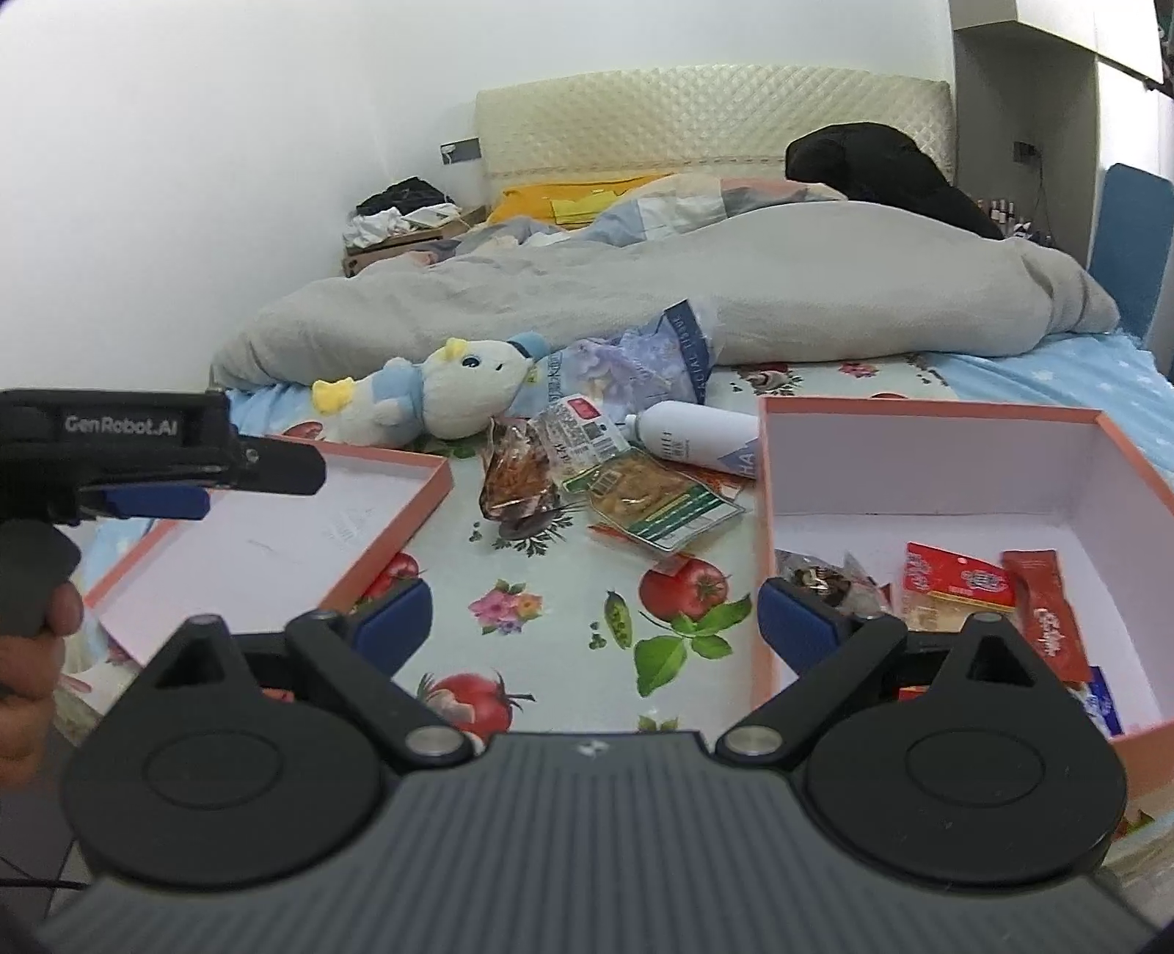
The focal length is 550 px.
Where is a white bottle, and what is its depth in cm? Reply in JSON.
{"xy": [679, 432], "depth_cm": 51.6}
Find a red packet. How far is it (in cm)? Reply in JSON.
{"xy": [1049, 624], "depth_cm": 27.8}
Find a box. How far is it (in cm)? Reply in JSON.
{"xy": [866, 478], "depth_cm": 42.3}
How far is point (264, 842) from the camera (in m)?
0.035
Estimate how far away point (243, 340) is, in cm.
82.5
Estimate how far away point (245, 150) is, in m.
1.215
